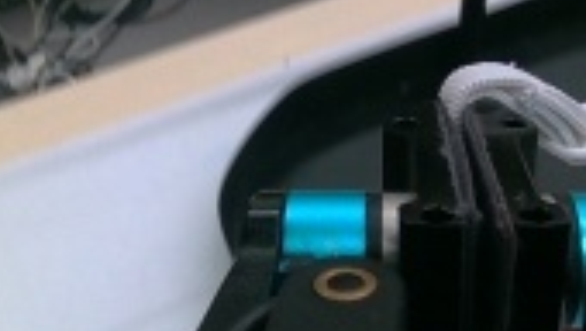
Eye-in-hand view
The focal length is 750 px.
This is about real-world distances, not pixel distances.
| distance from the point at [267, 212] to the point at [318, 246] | 0.8 cm |
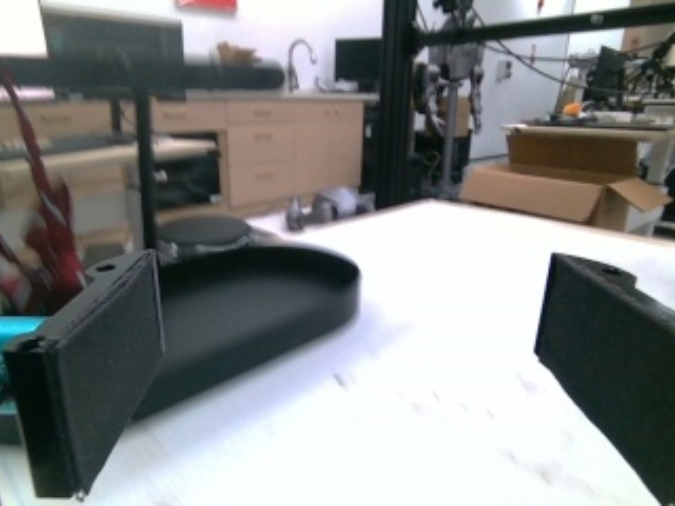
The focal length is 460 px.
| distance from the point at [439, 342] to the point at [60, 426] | 30.8 cm |
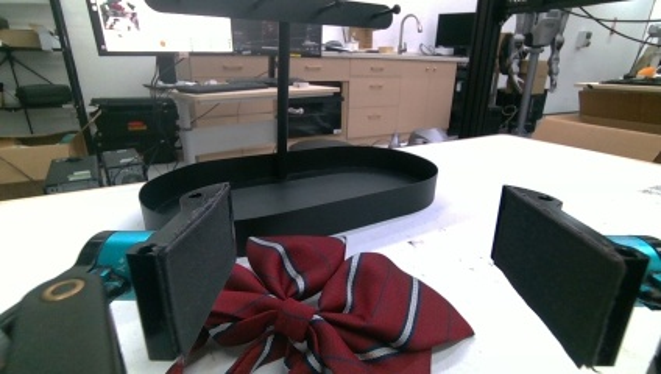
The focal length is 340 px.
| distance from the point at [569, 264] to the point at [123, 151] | 198.5 cm |
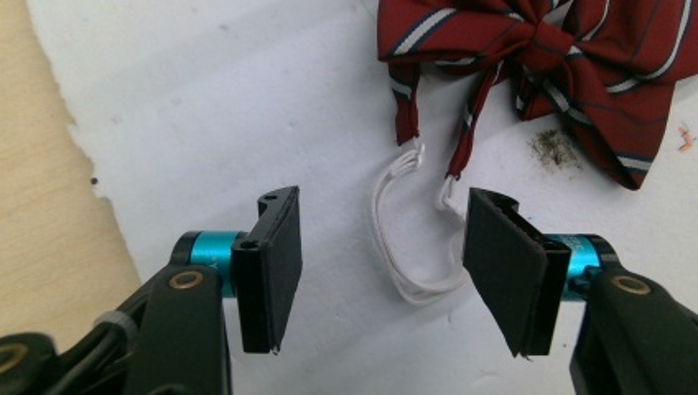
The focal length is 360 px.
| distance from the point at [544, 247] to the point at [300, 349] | 10.2 cm |
